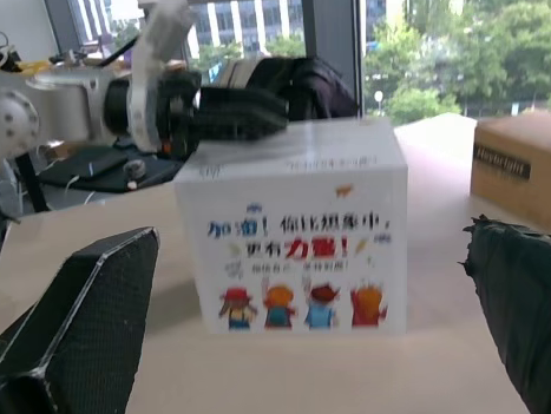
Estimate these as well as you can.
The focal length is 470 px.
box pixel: (292, 231)
